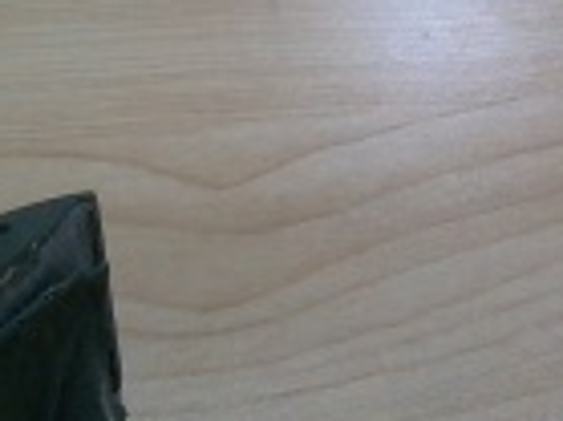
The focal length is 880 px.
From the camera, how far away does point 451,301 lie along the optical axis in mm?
136

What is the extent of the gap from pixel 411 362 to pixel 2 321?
6.9 centimetres

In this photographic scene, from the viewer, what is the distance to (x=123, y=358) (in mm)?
133

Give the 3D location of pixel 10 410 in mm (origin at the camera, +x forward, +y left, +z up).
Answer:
(76, 21, -16)

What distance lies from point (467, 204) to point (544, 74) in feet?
0.13

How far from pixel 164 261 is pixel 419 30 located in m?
0.07

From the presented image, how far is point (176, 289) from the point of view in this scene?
0.14 meters

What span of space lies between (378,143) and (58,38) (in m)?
0.07

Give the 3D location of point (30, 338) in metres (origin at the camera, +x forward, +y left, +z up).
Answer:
(0.078, 0.020, -0.011)

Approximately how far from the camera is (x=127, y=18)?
0.18m

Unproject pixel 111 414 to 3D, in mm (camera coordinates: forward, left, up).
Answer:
(91, 16, -20)

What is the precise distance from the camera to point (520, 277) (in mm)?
138

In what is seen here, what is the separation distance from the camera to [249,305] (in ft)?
0.45

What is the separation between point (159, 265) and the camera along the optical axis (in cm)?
14.3

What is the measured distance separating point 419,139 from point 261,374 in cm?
5.5

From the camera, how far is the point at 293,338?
13.3 centimetres

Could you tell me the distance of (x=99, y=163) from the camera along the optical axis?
0.518 feet
